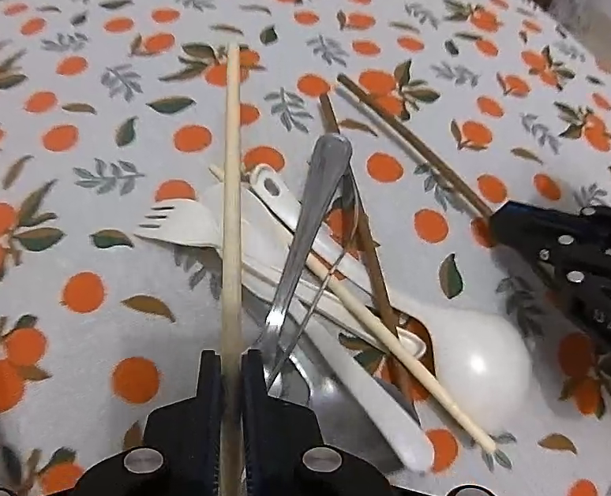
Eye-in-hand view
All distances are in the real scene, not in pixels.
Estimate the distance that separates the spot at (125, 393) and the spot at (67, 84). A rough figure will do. About 20 centimetres
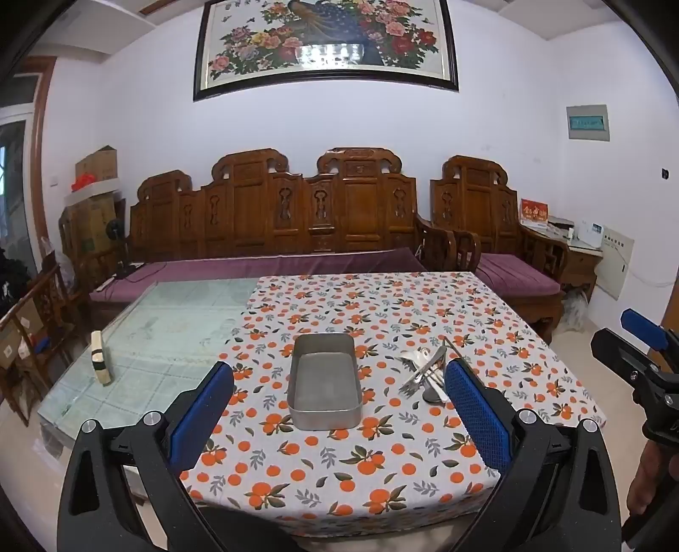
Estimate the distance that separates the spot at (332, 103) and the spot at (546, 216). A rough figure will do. About 174 centimetres
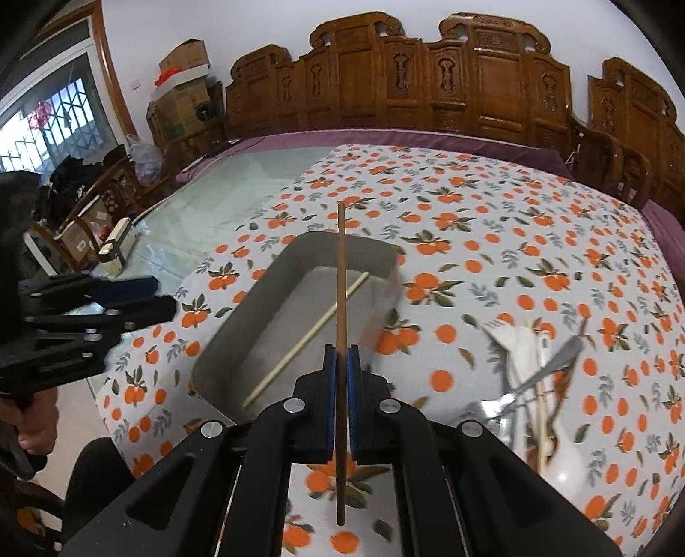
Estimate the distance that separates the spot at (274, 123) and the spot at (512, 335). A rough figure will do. About 172 centimetres
